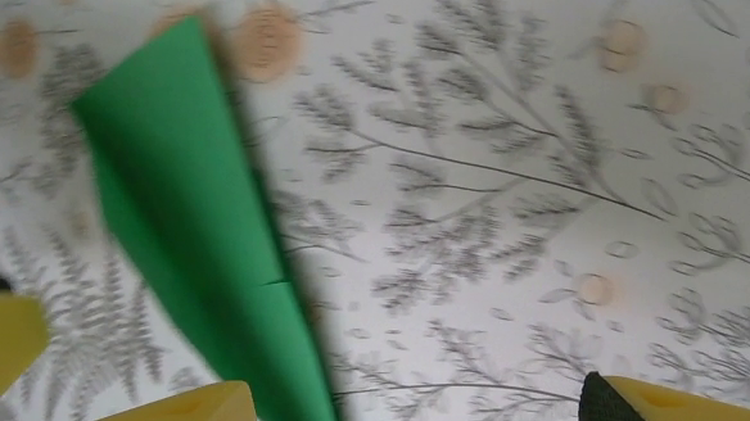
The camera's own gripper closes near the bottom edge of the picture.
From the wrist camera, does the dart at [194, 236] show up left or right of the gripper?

Left

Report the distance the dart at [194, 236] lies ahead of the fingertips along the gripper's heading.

About 9.7 centimeters

